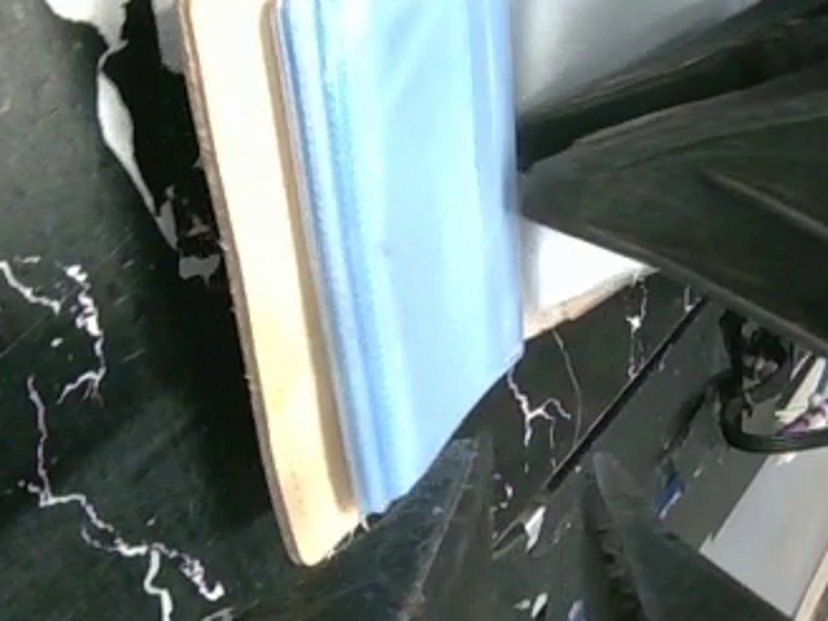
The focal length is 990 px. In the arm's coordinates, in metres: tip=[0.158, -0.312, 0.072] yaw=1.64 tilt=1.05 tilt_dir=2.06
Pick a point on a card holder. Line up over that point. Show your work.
Card holder: at (397, 41)
Where the gripper would land: (335, 395)
Error right in the picture: about 0.025 m
Error up in the picture: about 0.054 m
Picture right, in the arm's axes = (cos(yaw), sin(yaw)) = (cos(1.64), sin(1.64)) = (-0.069, 0.998)
Picture up, in the arm's axes = (-sin(yaw), cos(yaw)) = (-0.998, -0.069)
Move = error right * picture right + error up * picture up = 0.025 * (-0.069, 0.998) + 0.054 * (-0.998, -0.069) = (-0.056, 0.021) m
New position = tip + move = (0.158, -0.312) + (-0.056, 0.021) = (0.102, -0.291) m
Distance to move = sqrt((-0.056)^2 + 0.021^2) = 0.060 m
Already lined up (within 0.02 m)? 0.060 >= 0.02, so no
